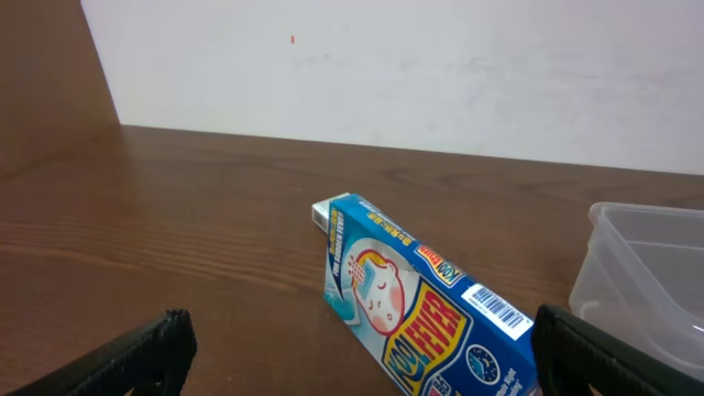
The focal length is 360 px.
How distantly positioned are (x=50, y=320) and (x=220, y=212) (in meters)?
0.189

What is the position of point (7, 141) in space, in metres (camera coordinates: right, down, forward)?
(-0.497, -0.082, 0.506)

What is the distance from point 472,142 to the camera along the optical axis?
593mm

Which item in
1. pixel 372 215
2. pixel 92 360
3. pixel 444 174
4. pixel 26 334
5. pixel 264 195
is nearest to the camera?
pixel 92 360

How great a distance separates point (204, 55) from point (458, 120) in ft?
1.408

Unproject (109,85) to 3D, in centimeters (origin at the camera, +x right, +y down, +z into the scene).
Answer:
(-44.4, -20.5, 63.9)

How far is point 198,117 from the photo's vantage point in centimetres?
64.4

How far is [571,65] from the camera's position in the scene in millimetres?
510

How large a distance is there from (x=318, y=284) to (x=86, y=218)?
0.299m

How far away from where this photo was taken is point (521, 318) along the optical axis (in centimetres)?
18.1

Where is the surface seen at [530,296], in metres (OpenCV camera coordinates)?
(0.165, 0.092, 0.333)

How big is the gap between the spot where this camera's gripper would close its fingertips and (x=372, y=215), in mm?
159

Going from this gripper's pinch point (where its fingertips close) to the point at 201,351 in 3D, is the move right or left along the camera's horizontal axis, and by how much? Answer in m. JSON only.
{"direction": "left", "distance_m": 0.117}

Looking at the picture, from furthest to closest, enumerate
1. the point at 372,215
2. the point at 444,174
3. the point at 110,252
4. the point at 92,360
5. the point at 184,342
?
the point at 444,174, the point at 110,252, the point at 372,215, the point at 184,342, the point at 92,360

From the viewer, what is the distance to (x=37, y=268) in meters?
0.343

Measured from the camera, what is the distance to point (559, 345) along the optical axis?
0.269 ft

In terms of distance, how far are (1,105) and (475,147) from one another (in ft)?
2.309

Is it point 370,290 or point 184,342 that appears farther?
point 370,290

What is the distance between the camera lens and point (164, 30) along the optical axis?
0.573 m

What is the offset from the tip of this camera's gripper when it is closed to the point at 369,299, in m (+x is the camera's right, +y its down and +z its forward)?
(0.011, 0.040, 0.167)

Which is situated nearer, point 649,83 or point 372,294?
point 372,294

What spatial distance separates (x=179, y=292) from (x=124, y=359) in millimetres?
285

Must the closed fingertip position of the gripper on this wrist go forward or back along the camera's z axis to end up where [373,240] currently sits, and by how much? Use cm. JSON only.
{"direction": "forward", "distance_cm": 14.7}

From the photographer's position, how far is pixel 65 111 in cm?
57.9

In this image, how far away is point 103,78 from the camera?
63.6 centimetres

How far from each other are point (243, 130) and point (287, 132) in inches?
3.26

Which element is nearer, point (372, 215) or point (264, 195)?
point (372, 215)
